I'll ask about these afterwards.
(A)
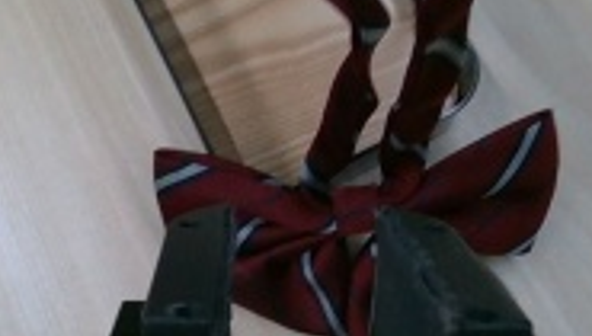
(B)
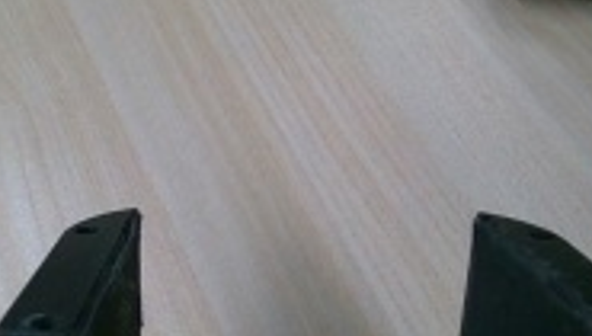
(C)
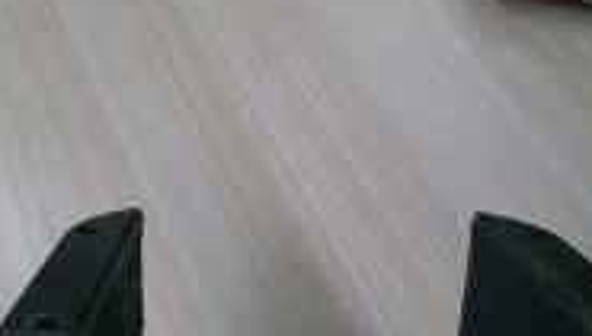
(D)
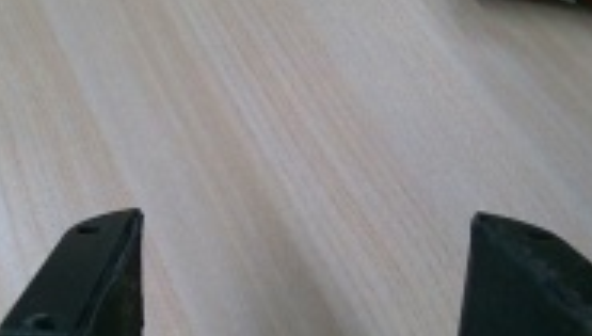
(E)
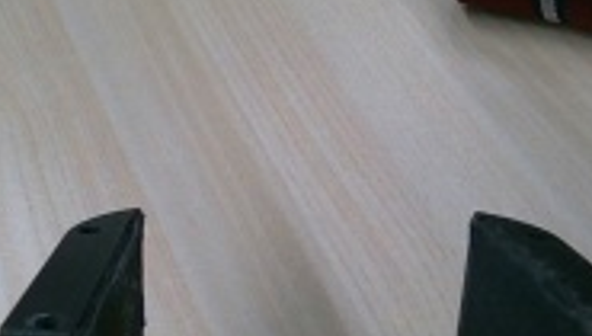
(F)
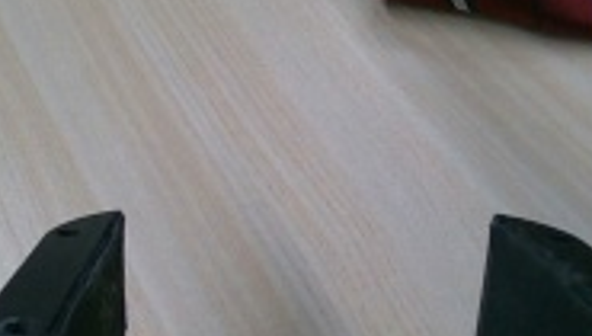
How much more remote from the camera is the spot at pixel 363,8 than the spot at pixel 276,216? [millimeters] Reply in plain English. Close to 27mm.
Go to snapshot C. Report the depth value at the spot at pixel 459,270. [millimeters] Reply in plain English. 147mm, roughly.
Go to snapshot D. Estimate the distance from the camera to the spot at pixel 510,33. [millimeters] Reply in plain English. Roughly 171mm.
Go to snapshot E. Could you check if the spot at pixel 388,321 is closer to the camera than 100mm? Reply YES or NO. NO
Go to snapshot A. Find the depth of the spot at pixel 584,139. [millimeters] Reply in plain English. About 275mm from the camera.
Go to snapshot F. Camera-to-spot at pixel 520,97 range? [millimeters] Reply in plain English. About 186mm.
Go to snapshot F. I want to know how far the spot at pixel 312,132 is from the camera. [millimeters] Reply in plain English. Somewhere near 184mm.
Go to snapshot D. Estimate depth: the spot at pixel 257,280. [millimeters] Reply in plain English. 150mm, roughly.
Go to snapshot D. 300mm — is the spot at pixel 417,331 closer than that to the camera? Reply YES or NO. YES
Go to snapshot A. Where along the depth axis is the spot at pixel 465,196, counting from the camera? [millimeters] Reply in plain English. It's 226mm away.
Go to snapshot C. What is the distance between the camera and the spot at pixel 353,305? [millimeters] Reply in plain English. 146mm.
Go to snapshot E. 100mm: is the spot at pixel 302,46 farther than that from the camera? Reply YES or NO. YES
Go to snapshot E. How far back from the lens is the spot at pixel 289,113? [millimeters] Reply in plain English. Estimated at 180mm.
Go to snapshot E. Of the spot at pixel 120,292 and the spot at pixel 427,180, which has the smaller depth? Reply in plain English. The spot at pixel 120,292.
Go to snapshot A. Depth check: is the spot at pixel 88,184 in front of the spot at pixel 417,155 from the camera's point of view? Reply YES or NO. NO
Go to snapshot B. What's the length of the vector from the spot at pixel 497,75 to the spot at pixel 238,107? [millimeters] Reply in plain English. Approximately 59mm.
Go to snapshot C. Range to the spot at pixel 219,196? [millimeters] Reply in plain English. 157mm.
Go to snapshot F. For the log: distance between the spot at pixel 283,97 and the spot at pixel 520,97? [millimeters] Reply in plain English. Approximately 61mm.
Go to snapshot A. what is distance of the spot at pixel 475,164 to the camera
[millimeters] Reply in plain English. The spot at pixel 475,164 sits about 220mm away.
